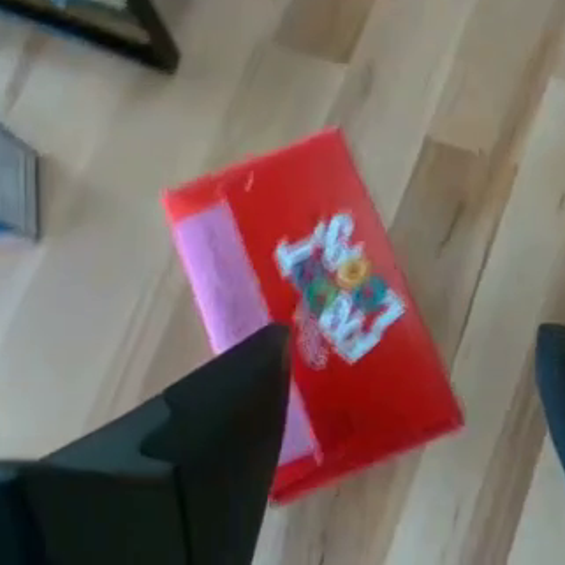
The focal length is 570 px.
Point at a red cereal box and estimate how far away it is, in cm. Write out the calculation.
Pixel: (286, 254)
Edge pixels: (250, 160), (370, 463)
Size in pixels = √((370 − 250)² + (463 − 160)²) = 326 px
Actual size ≈ 6.8 cm
Depth = focal length × actual size ÷ size in pixels = 570 × 6.8 ÷ 326 = 11.9 cm
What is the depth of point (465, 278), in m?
0.241
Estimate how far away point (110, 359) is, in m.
0.232
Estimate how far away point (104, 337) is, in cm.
23.4
